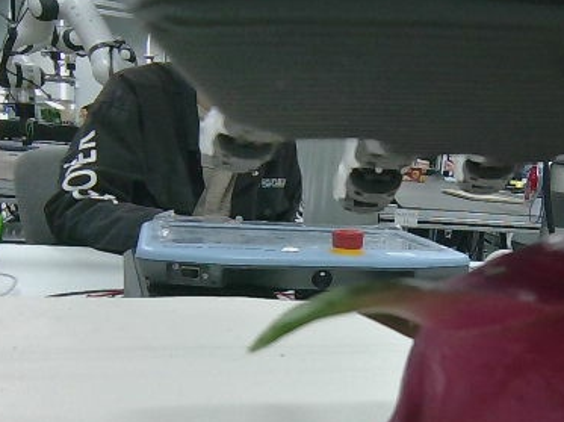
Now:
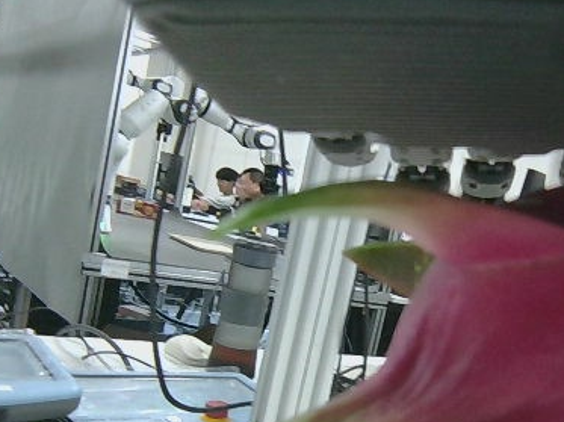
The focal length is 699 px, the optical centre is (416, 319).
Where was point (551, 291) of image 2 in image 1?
moved
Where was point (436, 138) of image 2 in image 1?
moved
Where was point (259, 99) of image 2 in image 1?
on the gripper
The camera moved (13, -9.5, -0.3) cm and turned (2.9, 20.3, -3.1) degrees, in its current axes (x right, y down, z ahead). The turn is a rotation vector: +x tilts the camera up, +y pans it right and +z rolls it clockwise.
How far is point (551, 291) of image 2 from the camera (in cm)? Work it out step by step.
Same point in image 1: it moved, so can't triangulate
Estimated depth ~ 10.8 cm
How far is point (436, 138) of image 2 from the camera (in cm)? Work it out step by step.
Same point in image 1: it moved, so can't triangulate
Estimated depth ~ 9.3 cm
